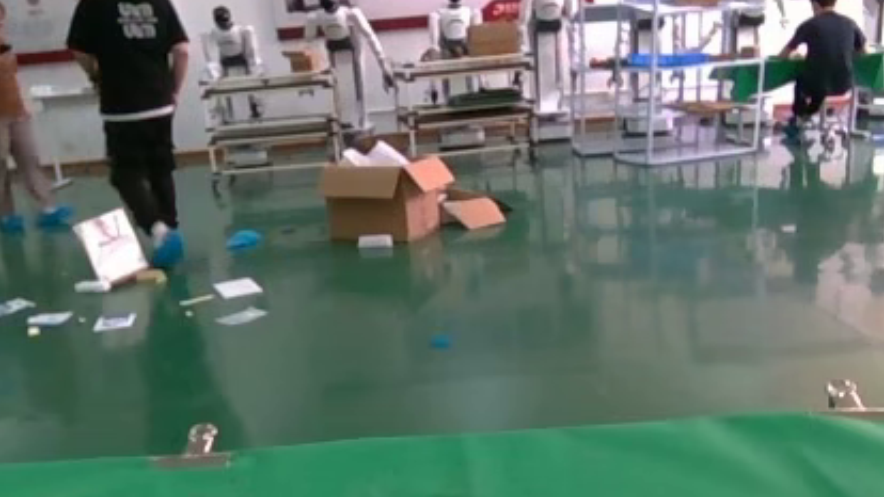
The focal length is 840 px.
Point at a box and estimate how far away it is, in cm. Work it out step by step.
Pixel: (372, 201)
Opposite edges: (326, 206), (439, 198)
Apparent size = √((439 - 326)² + (206 - 198)²) = 113 px
True size ≈ 60.7 cm
Depth = focal length × true size / apparent size = 840 × 60.7 / 113 = 451.2 cm
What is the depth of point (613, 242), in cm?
444.6
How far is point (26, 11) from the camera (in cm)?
678.3
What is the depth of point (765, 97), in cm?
617.1
